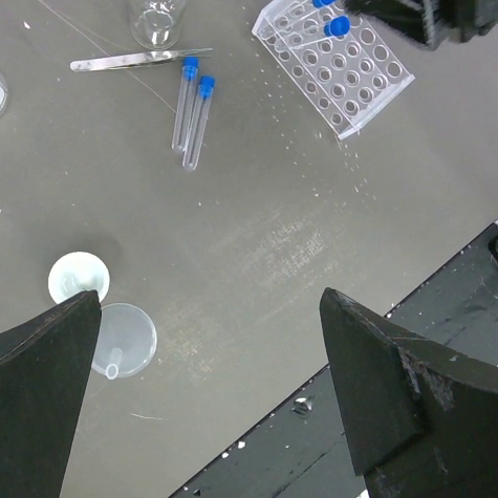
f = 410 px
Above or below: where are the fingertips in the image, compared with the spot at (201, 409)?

The fingertips appear above the spot at (201, 409) in the image.

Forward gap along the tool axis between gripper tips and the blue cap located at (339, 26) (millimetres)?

Still 244 millimetres.

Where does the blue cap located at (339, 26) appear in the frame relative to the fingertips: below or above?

The blue cap located at (339, 26) appears above the fingertips in the frame.

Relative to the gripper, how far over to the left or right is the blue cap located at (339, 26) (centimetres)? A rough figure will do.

From here, 10 centimetres to the right.

